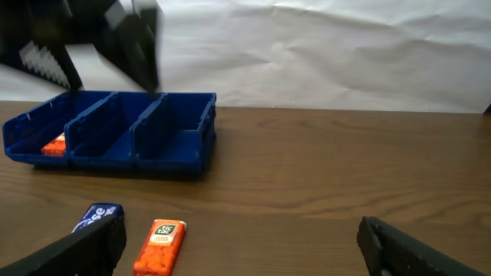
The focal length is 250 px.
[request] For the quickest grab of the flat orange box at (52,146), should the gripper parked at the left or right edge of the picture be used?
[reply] Left.
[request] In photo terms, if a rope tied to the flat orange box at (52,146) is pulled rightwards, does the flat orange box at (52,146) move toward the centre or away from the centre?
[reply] Toward the centre.
